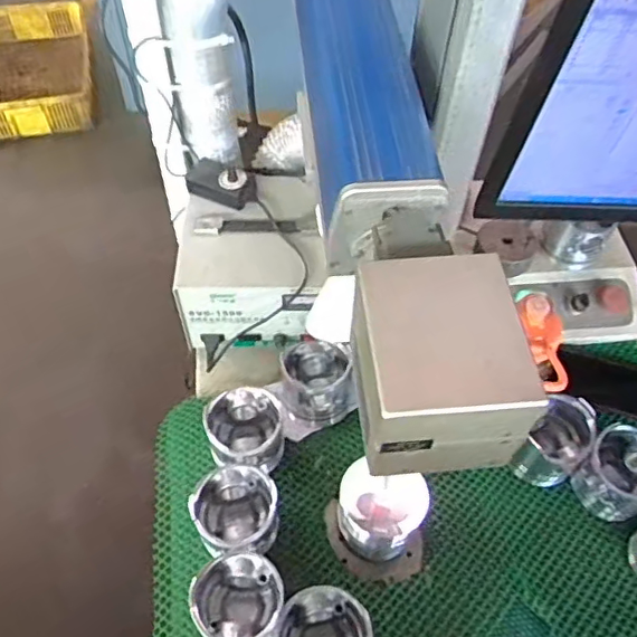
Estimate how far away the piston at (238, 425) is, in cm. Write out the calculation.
Endpoints: (244, 386), (244, 465)
Actual span ~ 9.5 cm
Span in pixels = 465 - 386 = 79 px
Focal length ~ 630 px
Depth = focal length * actual span / span in pixels = 630 * 9.5 / 79 = 75.8 cm
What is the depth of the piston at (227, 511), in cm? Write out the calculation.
Endpoints: (186, 504), (279, 504)
Actual span ~ 10.3 cm
Span in pixels = 279 - 186 = 93 px
Depth = focal length * actual span / span in pixels = 630 * 10.3 / 93 = 69.8 cm
